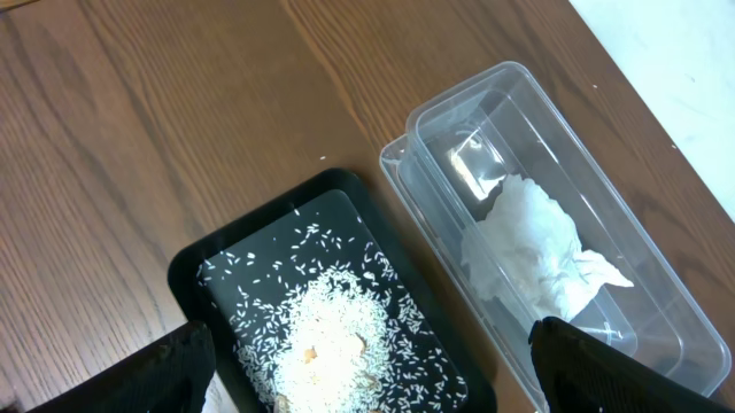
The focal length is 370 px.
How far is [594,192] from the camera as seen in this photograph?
1.144 feet

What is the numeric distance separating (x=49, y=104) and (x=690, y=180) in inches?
29.18

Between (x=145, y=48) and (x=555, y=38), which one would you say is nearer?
(x=145, y=48)

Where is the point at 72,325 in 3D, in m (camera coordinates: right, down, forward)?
(-0.263, 0.104, 0.326)

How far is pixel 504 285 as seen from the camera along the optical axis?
325 millimetres

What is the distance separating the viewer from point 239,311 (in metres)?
0.349

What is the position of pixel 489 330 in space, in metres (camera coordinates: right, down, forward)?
(0.123, 0.127, 0.381)

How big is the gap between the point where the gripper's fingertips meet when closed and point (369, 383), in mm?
290

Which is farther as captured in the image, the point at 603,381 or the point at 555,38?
the point at 555,38

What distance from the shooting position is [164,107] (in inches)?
15.13

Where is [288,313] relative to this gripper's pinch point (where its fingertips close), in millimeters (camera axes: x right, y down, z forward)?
(-77, 68, 260)

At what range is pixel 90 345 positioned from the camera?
1.065 ft

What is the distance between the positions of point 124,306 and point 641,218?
57.0cm

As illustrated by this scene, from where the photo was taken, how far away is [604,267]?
364mm

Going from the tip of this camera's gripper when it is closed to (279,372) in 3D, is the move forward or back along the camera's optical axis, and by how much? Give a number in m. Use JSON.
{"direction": "forward", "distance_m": 0.247}

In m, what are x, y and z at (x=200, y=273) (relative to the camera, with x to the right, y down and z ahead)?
(-0.160, 0.063, 0.351)

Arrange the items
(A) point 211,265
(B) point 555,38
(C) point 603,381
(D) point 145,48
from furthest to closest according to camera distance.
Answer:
(B) point 555,38
(D) point 145,48
(A) point 211,265
(C) point 603,381

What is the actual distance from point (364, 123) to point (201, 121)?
0.173 metres

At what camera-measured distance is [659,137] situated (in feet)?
1.584

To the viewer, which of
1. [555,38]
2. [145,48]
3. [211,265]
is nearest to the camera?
[211,265]

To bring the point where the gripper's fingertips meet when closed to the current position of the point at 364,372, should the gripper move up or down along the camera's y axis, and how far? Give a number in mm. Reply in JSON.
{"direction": "down", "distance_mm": 124}

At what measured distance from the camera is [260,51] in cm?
41.7

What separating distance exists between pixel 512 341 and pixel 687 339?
15.1cm

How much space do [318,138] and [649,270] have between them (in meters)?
0.346

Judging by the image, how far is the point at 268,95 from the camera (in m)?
0.407

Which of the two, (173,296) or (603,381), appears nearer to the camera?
(603,381)

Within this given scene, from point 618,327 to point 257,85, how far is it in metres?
0.468
